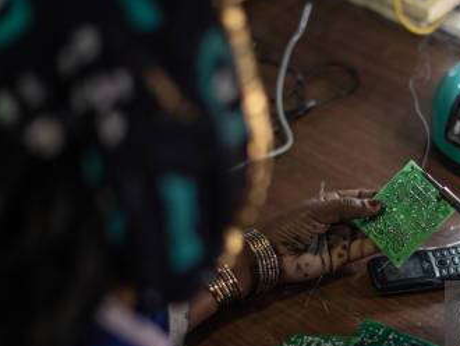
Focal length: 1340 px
Prompt: What's the minimum gripper opening that fits around the green electronic component near column 406, row 214?
Response: roughly 0.2 feet

